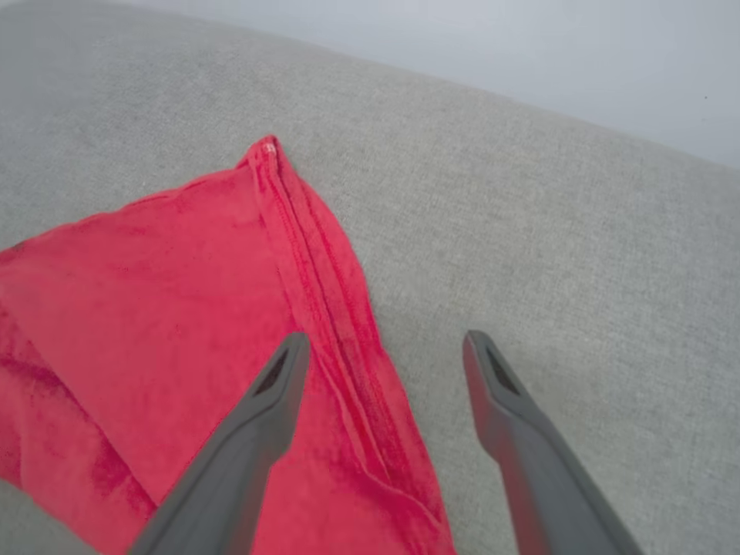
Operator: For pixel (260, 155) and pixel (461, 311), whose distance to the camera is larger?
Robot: pixel (260, 155)
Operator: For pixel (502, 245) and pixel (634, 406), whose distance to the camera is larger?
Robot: pixel (502, 245)
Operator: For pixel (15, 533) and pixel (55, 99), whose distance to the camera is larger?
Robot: pixel (55, 99)
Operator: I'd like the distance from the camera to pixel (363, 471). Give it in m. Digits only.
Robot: 0.188
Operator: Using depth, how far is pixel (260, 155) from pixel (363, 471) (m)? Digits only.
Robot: 0.224
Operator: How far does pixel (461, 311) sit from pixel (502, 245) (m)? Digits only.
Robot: 0.056
